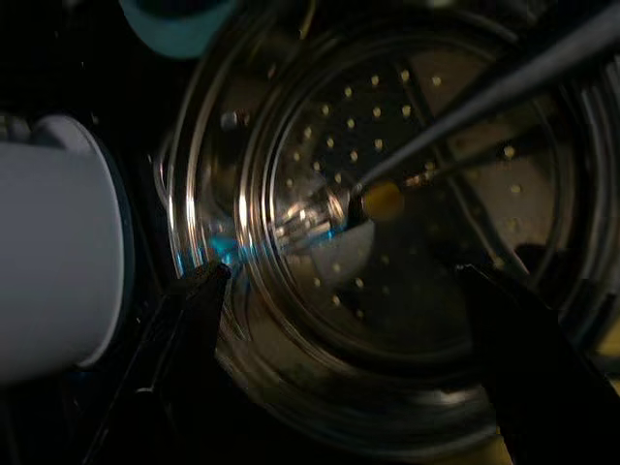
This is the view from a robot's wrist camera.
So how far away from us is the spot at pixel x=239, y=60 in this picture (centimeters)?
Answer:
~21.7 cm
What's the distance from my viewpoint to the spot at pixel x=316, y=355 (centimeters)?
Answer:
~21.2 cm
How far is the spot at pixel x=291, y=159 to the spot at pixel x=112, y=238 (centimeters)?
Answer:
~17.4 cm
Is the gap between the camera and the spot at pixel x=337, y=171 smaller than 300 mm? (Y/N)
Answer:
Y
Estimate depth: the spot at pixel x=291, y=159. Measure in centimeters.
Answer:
~23.7 cm
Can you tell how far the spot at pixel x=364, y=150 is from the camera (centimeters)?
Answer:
~21.2 cm
